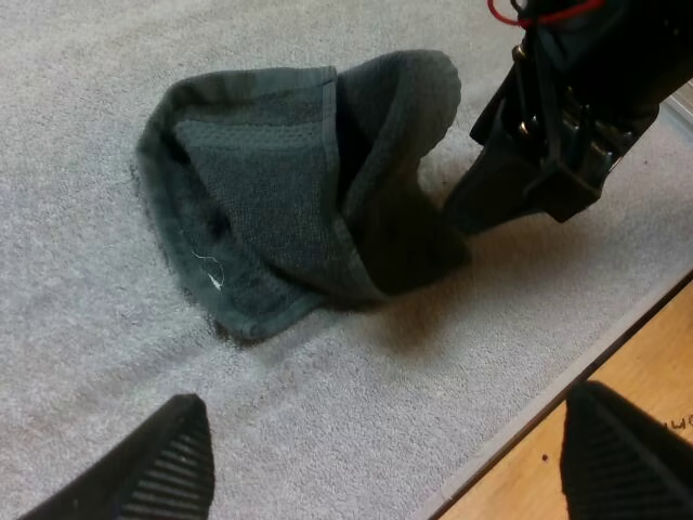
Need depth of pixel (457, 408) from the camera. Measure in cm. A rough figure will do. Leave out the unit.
37

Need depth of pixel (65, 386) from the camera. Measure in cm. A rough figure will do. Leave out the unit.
32

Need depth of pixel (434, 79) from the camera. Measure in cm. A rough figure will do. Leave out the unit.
32

